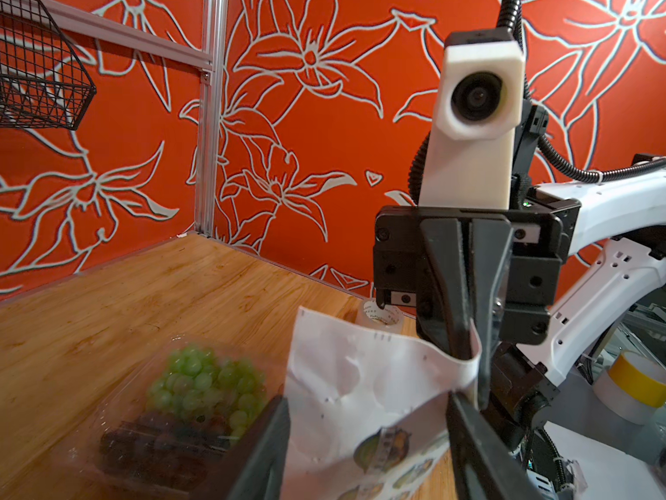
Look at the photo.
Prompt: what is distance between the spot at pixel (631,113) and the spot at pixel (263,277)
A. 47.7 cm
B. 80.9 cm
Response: B

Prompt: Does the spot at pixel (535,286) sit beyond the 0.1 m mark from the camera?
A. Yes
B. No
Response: A

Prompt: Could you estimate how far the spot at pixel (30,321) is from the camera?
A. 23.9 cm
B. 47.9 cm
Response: B

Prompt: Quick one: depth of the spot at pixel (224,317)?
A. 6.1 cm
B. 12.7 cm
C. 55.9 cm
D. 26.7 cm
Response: C

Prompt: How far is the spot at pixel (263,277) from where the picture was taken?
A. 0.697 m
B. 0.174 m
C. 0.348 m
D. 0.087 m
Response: A

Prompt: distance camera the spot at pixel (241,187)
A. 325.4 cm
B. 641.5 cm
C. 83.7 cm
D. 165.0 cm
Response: C

